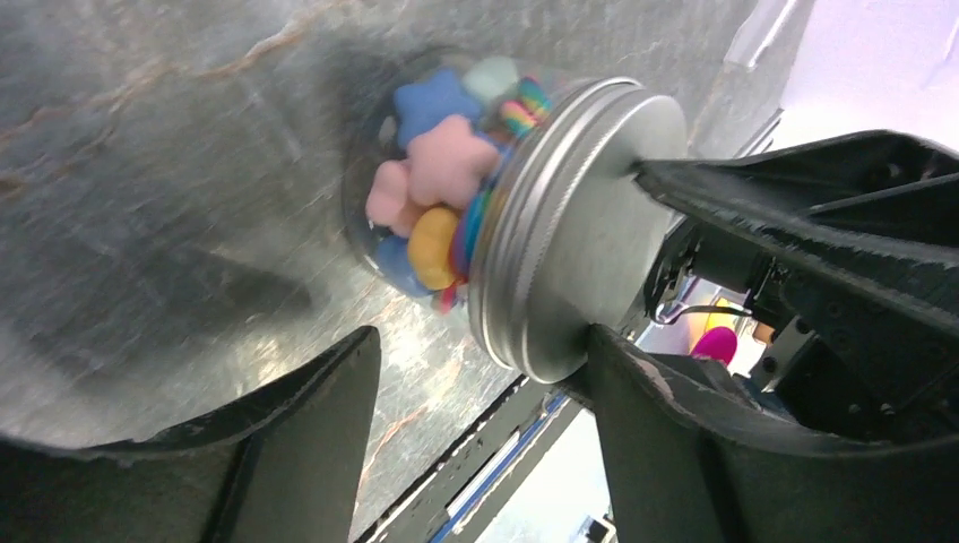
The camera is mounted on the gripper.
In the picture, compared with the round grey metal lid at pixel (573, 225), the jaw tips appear lower.
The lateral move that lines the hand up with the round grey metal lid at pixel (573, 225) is 22 mm to the right.
